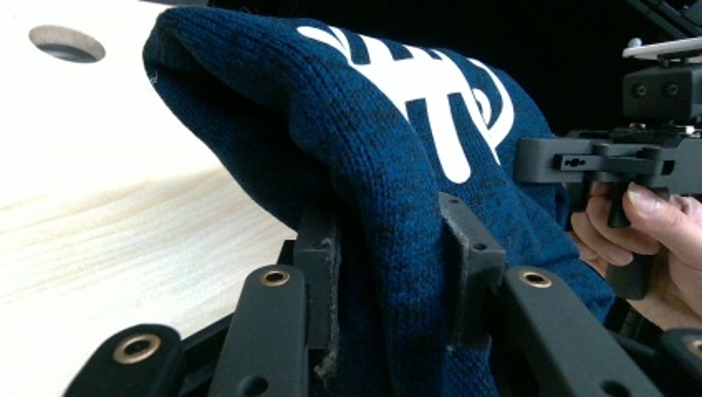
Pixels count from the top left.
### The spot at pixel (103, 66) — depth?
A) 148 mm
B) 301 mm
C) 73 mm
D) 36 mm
B

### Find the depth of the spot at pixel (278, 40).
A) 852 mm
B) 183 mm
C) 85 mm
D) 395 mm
C

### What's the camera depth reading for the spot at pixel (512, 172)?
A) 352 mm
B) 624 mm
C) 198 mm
C

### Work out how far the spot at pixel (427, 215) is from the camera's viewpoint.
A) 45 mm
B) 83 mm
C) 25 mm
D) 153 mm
B

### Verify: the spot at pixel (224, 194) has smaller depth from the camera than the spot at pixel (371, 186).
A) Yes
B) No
B

